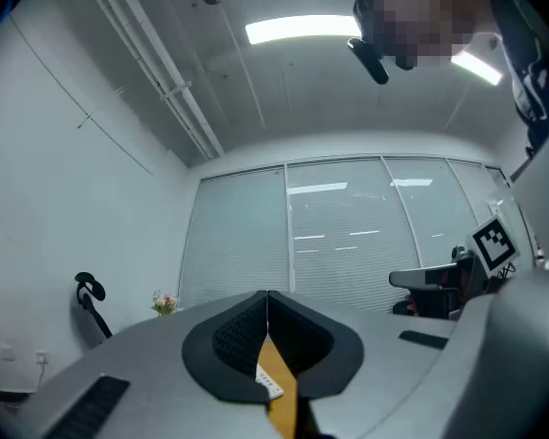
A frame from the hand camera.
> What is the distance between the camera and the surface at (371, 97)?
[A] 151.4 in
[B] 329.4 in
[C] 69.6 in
C
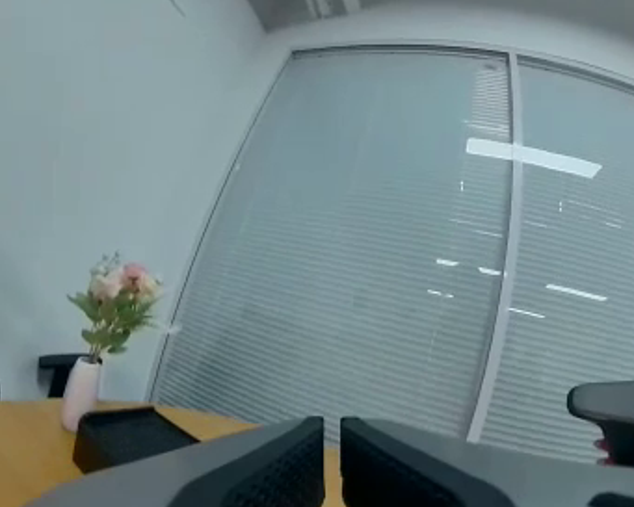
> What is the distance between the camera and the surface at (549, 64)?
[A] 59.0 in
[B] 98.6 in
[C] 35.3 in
C
